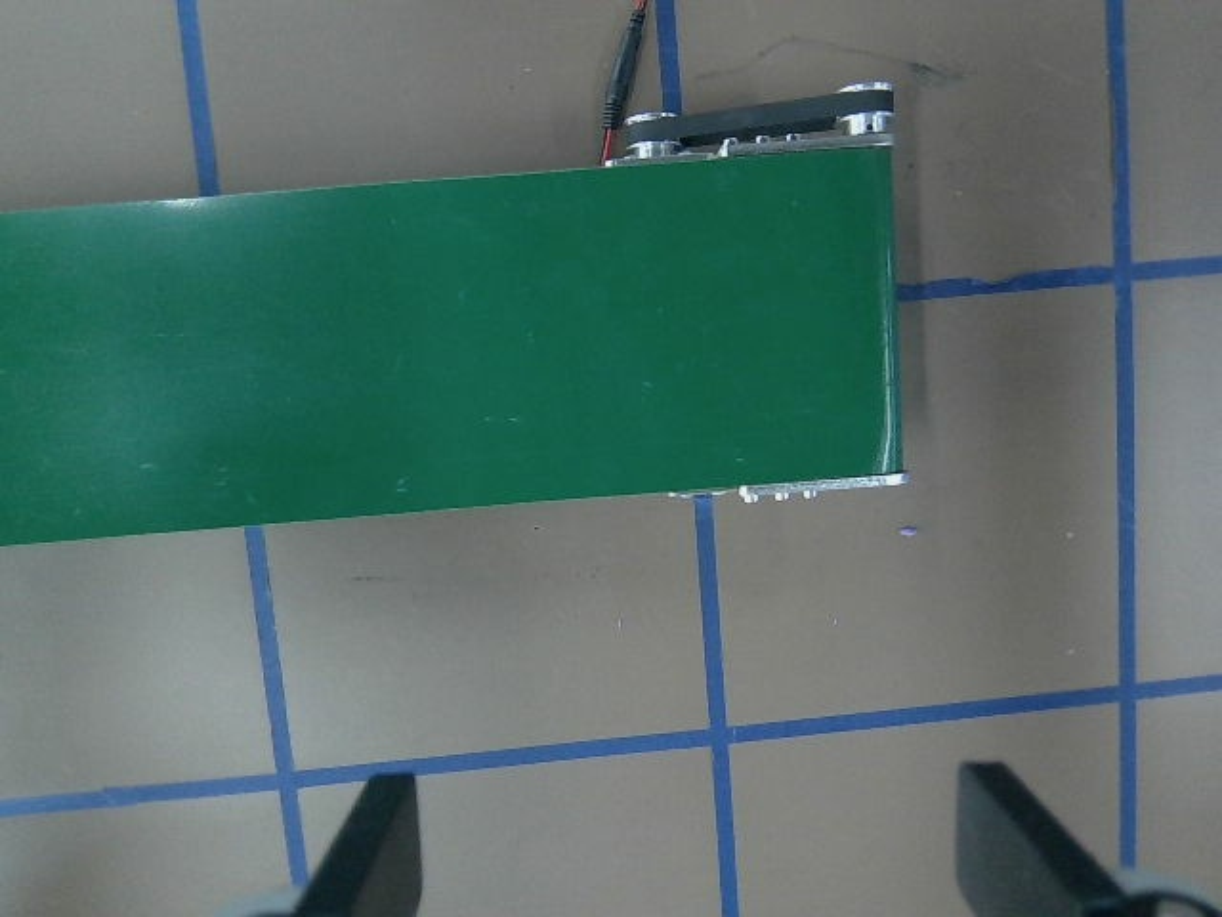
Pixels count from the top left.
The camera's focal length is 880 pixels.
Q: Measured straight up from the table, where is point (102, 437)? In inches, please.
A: 2.5 inches.
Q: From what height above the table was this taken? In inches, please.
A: 18.8 inches.
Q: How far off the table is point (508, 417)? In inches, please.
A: 2.6 inches.
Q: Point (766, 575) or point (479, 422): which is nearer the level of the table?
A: Point (766, 575).
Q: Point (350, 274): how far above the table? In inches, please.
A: 2.6 inches.
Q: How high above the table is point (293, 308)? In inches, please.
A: 2.6 inches.
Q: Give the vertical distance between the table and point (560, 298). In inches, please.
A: 2.6 inches.
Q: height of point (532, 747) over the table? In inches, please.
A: 0.0 inches.
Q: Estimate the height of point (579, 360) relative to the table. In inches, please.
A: 2.6 inches.
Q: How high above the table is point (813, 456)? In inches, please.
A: 2.6 inches.
